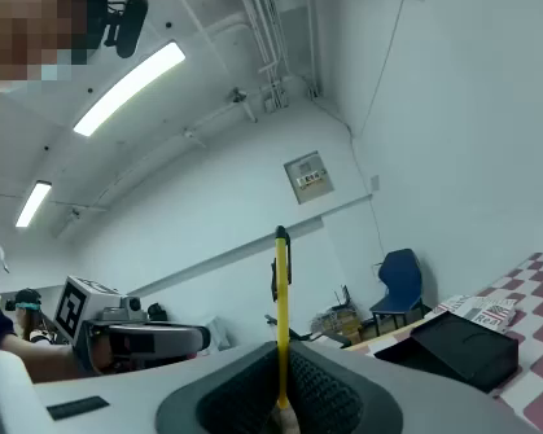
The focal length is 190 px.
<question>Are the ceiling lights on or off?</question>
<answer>They are on</answer>
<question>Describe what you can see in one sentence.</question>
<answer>A gripper with dark, textured fingers holds a thin yellow pen upright in a white-walled room with a blue chair, a black tray on a checkered surface, ceiling lights and another robotic device on the left.</answer>
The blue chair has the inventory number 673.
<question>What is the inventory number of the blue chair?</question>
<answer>673</answer>
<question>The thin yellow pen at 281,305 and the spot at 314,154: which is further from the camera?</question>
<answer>the spot at 314,154</answer>
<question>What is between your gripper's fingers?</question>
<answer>A thin yellow pen</answer>
